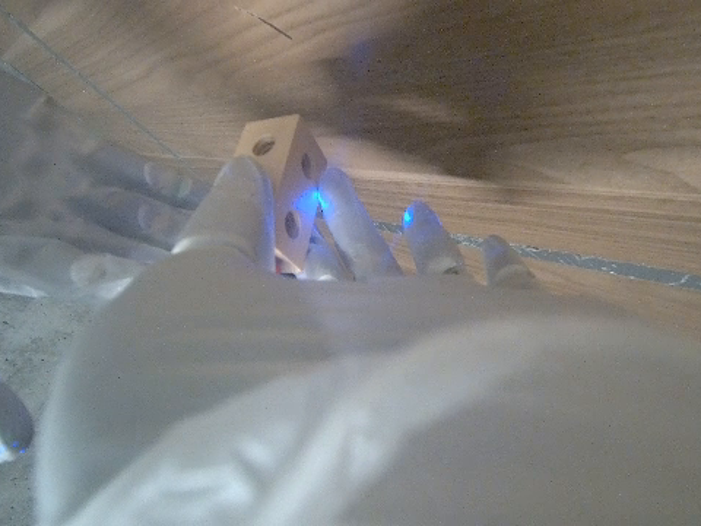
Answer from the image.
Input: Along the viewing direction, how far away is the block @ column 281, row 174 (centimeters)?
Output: It's 12.9 cm away.
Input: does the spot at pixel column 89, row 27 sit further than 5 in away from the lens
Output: Yes
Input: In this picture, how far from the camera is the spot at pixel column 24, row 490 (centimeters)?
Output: Depth: 66.5 cm.
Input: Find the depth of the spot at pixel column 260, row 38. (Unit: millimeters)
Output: The depth is 210 mm.
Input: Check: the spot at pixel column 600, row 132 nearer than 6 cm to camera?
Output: No
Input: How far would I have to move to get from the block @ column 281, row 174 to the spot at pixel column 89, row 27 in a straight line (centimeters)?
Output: I get 31.1 cm.
